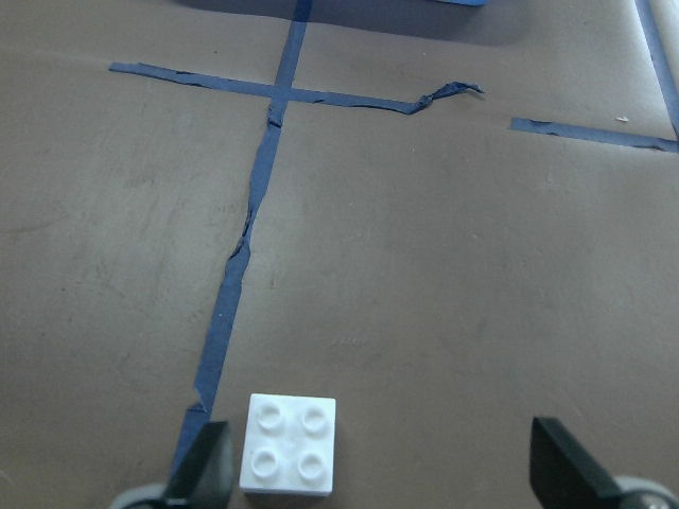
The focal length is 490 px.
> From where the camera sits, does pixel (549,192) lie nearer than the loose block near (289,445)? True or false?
False
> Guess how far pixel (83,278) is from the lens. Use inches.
Approximately 8.7in
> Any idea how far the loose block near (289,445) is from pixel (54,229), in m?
Approximately 0.155m
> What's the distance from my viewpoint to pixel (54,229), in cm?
Approximately 23.3cm
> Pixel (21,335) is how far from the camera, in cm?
Approximately 20.7cm
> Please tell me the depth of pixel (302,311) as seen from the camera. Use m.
Approximately 0.221m
